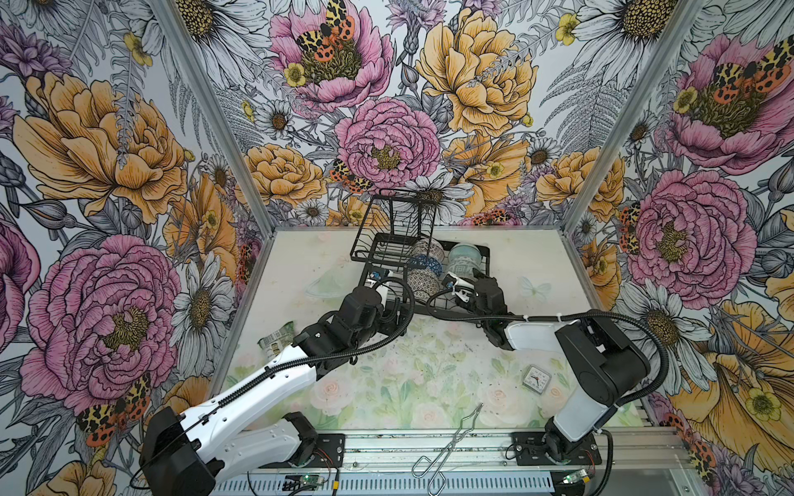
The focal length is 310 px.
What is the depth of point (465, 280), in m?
0.855
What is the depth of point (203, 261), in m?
0.880
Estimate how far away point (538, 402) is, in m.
0.830
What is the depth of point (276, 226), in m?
1.273
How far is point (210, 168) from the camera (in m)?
0.913
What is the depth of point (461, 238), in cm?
122.0
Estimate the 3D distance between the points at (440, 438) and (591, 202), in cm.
94.2
